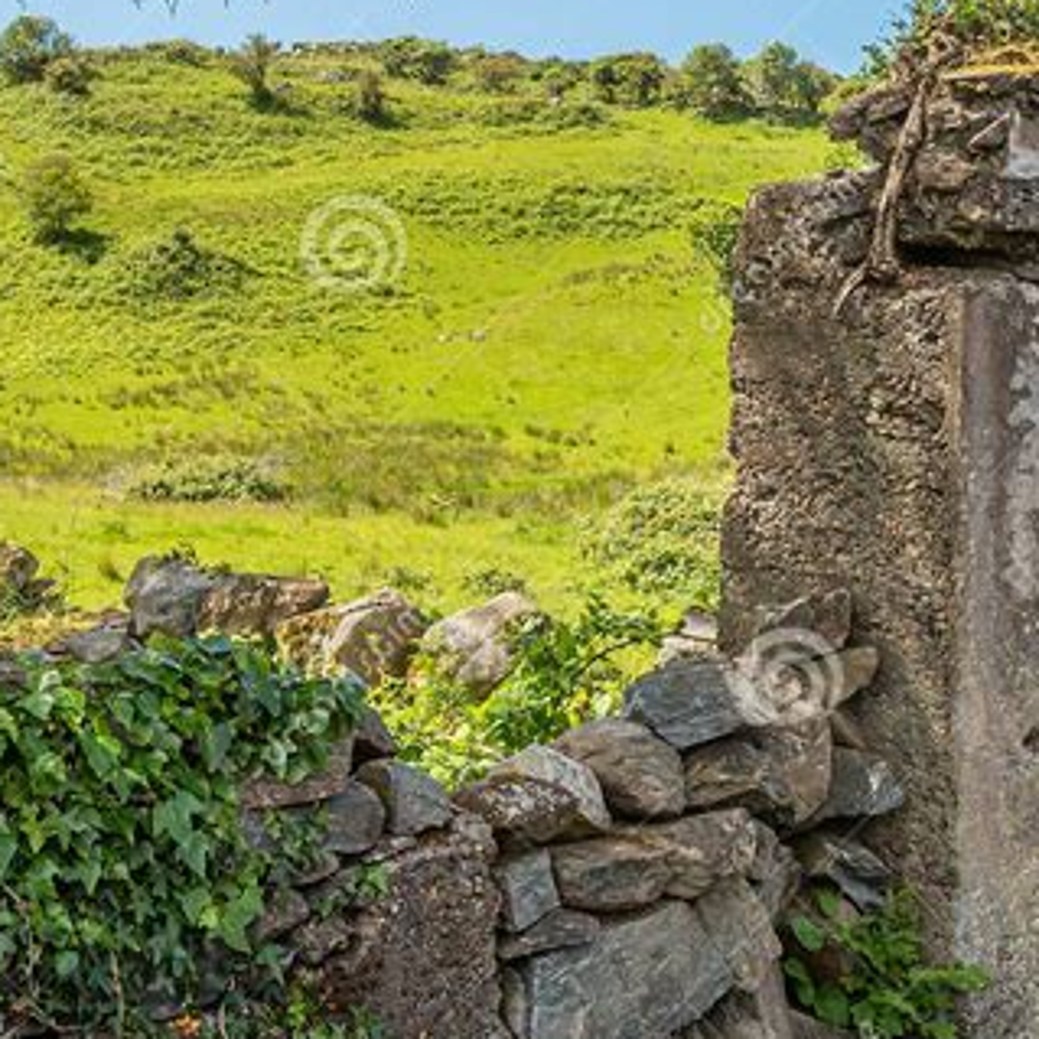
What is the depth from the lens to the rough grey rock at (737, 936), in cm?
485.9
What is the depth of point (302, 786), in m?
4.084
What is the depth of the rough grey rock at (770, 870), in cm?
508.4
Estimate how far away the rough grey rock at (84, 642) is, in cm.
401.2
